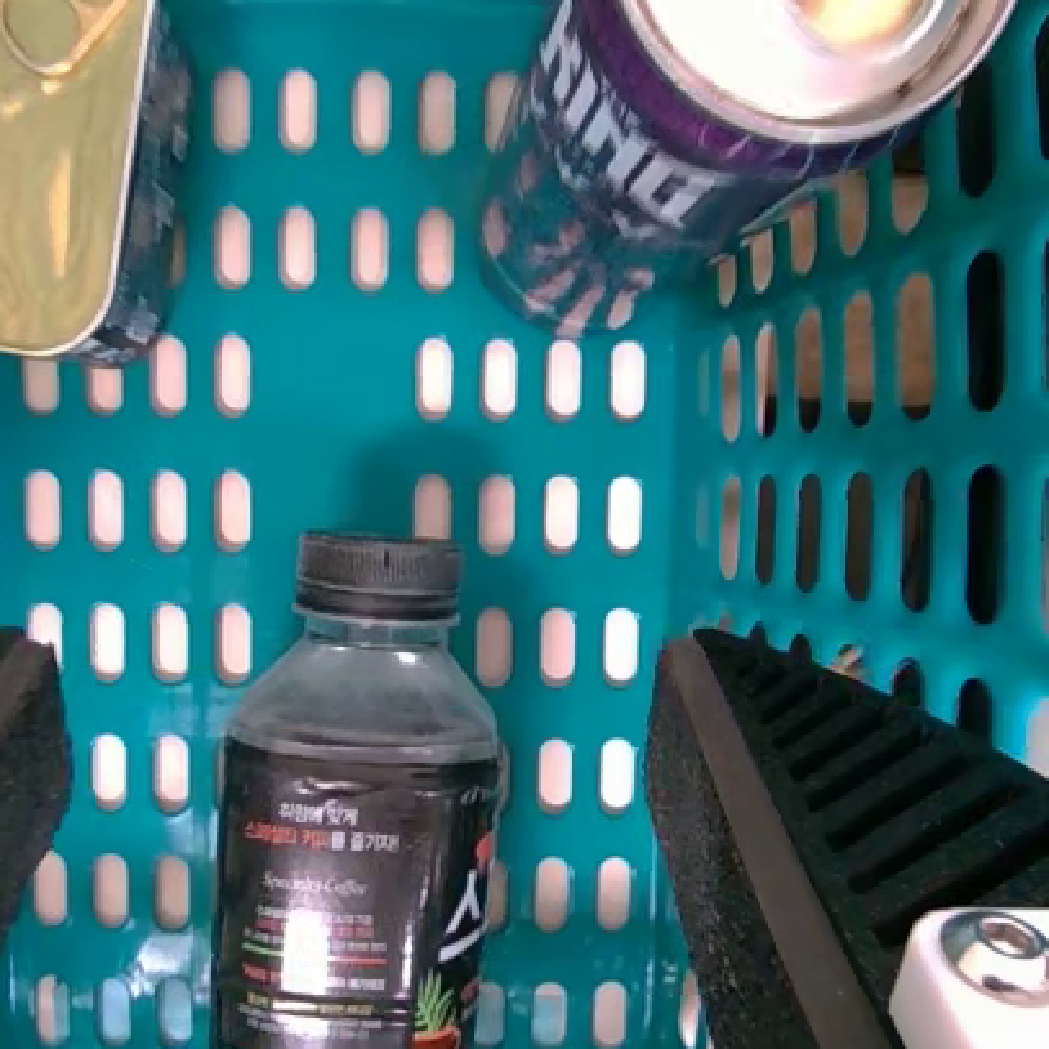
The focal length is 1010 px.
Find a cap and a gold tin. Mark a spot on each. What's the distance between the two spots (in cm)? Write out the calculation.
Cap: pixel (354, 576), depth ≈ 22.8 cm
Gold tin: pixel (27, 65), depth ≈ 22.6 cm
Offset across the image ≈ 13.7 cm
Depth offset = 22.8 − 22.6 = 0.2 cm
Straight-line distance = √(offset across the image² + depth offset²) = √(13.7² + 0.2²) = 13.7 cm
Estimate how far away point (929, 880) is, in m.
0.08
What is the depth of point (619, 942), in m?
0.29
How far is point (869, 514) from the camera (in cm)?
19.6
